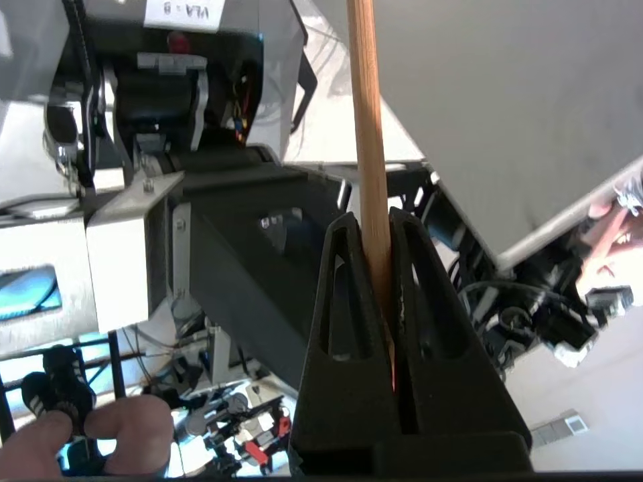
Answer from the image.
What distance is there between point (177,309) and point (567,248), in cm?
about 49.4 centimetres
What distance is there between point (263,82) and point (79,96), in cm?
about 28.0 centimetres
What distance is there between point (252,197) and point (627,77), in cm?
about 37.4 centimetres
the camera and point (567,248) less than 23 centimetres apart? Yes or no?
no
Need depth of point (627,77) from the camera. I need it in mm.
about 157 millimetres
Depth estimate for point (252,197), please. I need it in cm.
about 48.0 centimetres
